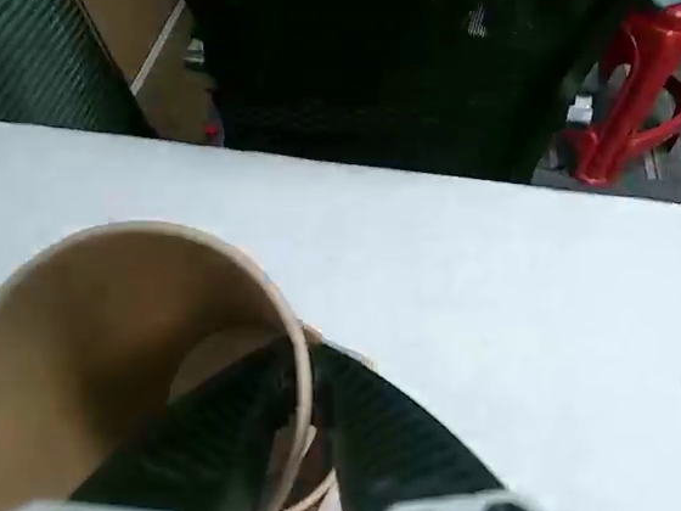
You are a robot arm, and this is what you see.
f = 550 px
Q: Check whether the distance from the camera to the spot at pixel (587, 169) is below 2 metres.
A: Yep.
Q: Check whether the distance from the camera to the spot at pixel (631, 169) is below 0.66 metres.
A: Nope.
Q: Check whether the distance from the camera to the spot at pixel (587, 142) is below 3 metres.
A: Yep.
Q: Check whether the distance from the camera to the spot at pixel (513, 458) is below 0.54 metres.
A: Yep.
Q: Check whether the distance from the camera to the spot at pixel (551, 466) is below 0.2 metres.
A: Nope.
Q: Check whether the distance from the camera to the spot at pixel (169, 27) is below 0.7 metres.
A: Nope.
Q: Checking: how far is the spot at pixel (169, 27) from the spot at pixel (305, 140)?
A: Roughly 0.67 metres.
